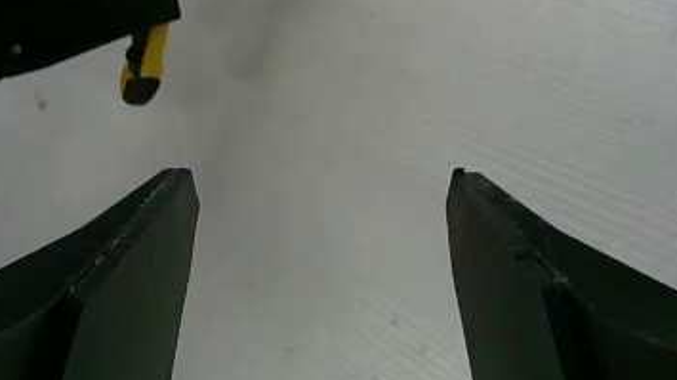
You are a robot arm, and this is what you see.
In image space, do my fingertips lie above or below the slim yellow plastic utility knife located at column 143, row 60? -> below
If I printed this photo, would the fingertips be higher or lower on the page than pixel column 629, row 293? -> higher
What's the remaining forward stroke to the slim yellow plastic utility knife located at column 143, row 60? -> 147 mm
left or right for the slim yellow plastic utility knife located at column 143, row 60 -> left
